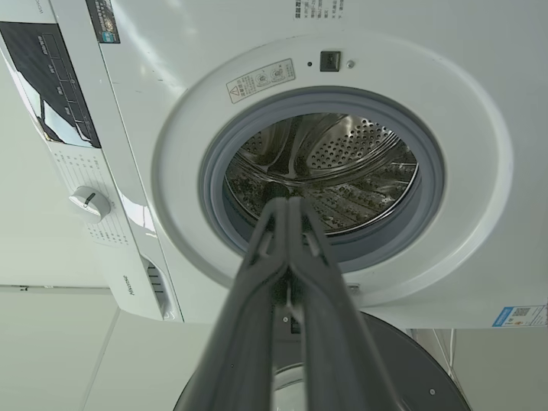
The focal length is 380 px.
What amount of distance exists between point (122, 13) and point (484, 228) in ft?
1.772

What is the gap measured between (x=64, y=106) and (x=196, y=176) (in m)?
0.179

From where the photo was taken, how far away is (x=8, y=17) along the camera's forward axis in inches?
15.41

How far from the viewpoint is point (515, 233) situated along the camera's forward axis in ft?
1.778

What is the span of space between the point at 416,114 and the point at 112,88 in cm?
35.5

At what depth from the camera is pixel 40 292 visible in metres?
1.583

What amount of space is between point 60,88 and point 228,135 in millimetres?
200

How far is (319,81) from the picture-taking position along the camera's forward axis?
42.3cm

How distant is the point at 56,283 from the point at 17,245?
232 mm

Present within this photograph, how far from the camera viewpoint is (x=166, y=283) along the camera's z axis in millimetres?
671

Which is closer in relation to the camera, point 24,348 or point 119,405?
point 119,405

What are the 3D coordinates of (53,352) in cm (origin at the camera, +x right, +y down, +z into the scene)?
(-76.5, 51.0, 134.3)

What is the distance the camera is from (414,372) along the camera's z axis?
0.581 m

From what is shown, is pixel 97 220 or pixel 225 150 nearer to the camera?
pixel 225 150

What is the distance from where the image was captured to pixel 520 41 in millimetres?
367

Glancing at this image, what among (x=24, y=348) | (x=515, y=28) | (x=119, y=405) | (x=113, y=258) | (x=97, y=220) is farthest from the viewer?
(x=24, y=348)

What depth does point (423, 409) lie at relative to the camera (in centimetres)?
55.6

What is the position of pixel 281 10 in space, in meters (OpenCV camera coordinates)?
(0.007, -0.189, 0.358)

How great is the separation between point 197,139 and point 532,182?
438mm

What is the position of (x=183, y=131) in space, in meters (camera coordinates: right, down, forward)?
(-0.114, -0.094, 0.477)

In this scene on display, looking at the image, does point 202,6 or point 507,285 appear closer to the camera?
point 202,6

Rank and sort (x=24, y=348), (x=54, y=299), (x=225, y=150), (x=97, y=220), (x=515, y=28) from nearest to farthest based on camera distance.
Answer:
(x=515, y=28)
(x=225, y=150)
(x=97, y=220)
(x=24, y=348)
(x=54, y=299)

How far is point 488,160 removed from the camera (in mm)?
480
